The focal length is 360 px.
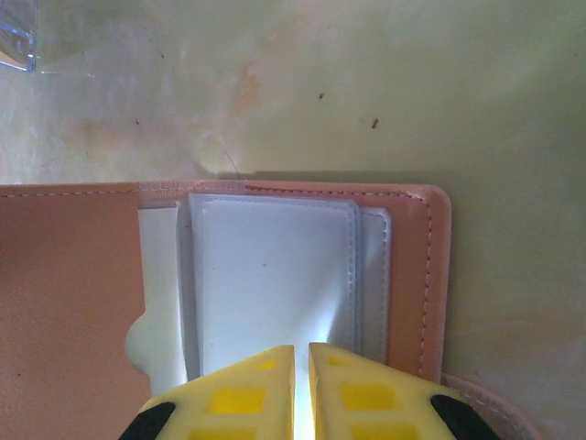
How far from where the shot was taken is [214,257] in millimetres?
109

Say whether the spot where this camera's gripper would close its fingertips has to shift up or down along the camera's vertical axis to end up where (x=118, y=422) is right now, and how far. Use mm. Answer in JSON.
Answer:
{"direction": "down", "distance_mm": 31}

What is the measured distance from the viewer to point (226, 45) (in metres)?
0.11

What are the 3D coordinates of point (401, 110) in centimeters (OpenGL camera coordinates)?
(2.3, 2.4, -7.8)

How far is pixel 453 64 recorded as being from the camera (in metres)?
0.07

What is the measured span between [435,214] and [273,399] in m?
0.05

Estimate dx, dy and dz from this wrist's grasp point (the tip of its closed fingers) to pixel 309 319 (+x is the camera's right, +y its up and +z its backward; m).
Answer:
(0.002, 0.011, 0.000)

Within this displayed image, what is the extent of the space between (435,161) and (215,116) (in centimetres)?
7.2

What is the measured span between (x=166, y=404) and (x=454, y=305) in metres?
0.06

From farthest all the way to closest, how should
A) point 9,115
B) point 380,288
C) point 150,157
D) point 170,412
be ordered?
point 9,115, point 150,157, point 380,288, point 170,412

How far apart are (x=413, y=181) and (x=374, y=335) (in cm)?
3.7

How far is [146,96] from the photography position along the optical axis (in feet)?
0.46

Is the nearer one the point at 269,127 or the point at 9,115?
the point at 269,127

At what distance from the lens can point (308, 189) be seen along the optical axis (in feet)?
0.31

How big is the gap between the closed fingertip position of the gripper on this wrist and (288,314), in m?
0.01

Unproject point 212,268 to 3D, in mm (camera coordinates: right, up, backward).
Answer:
(-26, -15, -110)

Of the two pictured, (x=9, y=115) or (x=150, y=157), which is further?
(x=9, y=115)

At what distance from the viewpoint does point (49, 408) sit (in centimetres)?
10.6

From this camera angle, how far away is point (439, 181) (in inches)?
2.95

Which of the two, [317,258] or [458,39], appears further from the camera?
[317,258]

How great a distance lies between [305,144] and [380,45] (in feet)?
0.10

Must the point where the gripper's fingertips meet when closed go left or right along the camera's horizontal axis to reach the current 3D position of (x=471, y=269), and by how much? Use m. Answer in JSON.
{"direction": "right", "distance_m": 0.035}

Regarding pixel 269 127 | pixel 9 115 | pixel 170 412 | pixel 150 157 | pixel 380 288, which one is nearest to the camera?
pixel 170 412

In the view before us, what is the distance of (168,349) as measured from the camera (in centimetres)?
11.9

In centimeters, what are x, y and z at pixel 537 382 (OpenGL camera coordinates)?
(4.7, -3.1, -6.8)

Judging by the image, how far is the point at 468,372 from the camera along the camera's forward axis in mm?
76

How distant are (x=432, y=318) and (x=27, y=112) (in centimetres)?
27.0
